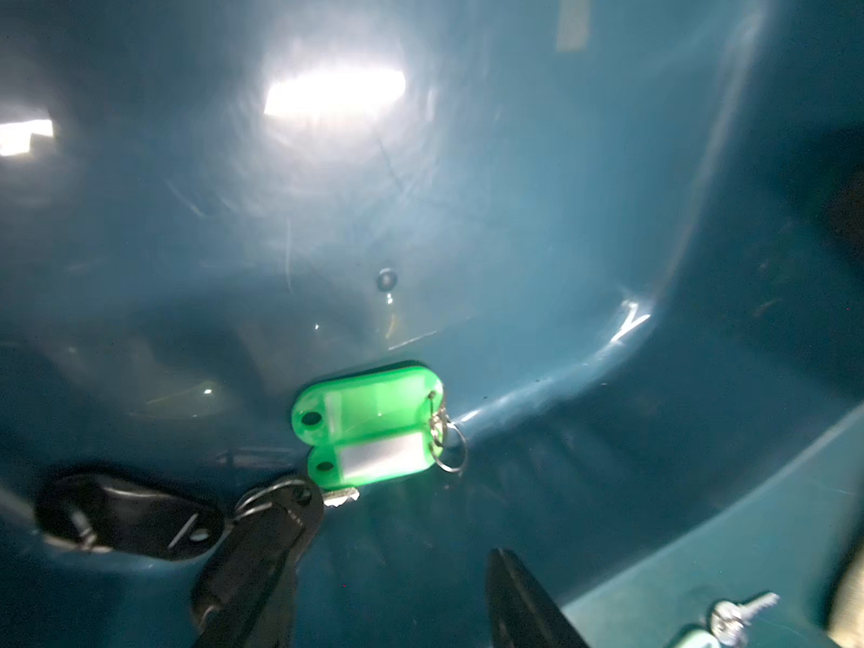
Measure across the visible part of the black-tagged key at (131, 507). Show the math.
Physical span: about 2.1 cm
Edges: (126, 553), (134, 481)
Apparent span = sqrt((134 - 126)^2 + (553 - 481)^2) = 72 px
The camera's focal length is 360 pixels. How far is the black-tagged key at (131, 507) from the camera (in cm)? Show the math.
Distance from the camera = focal length * physical span / apparent span = 360 * 2.1 / 72 = 10.5 cm
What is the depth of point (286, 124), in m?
0.086
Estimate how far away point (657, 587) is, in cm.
16.8
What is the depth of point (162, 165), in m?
0.085
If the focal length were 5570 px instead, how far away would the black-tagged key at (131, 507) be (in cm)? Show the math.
Distance from the camera = focal length * physical span / apparent span = 5570 * 2.1 / 72 = 162.5 cm
